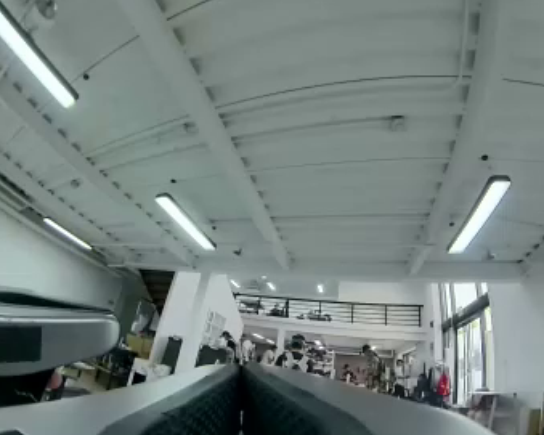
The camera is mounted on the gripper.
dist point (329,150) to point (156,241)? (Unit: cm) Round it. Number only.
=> 384
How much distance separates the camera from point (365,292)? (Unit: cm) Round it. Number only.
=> 657
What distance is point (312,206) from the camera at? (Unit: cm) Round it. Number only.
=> 298
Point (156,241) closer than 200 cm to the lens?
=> No.
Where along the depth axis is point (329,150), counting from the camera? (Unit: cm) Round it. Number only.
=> 225
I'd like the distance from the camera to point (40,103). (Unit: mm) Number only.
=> 1936
